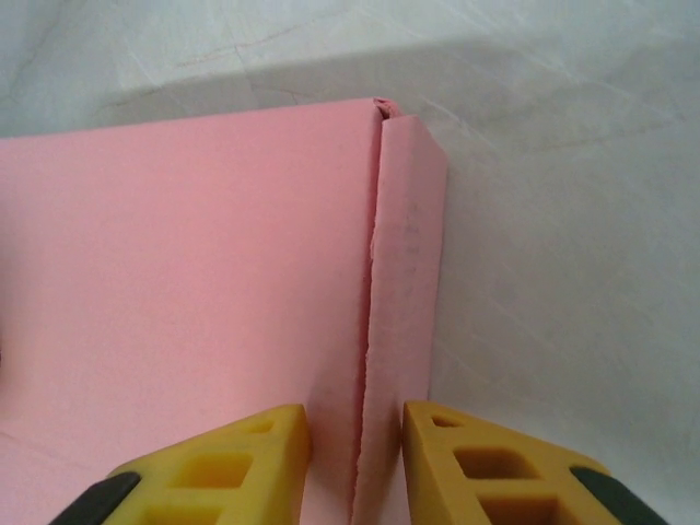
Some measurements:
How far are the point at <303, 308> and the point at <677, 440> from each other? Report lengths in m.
~0.089 m
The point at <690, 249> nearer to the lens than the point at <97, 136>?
yes
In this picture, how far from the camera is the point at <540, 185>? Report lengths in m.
~0.109 m
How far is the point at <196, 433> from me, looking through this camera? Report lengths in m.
~0.107 m
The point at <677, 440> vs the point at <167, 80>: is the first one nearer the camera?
yes
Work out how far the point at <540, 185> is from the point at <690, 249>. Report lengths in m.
~0.035 m
